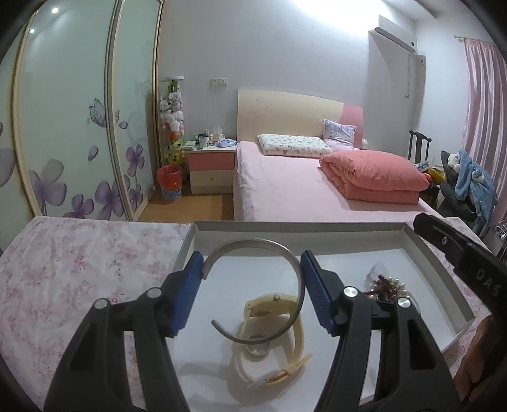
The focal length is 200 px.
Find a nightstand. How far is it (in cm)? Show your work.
Pixel: (210, 165)
Edges: (210, 145), (211, 193)
Apparent span = sqrt((211 - 210)^2 + (193 - 145)^2) = 48 px
Physical span ≈ 45.7 cm
Distance = focal length * physical span / apparent span = 200 * 45.7 / 48 = 190.4 cm
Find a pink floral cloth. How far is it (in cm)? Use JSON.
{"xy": [97, 262], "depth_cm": 18.6}
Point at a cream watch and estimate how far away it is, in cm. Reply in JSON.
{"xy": [275, 304], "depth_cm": 13.5}
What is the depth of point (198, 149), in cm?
166.3
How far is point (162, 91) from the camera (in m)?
1.543
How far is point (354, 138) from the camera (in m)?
1.941
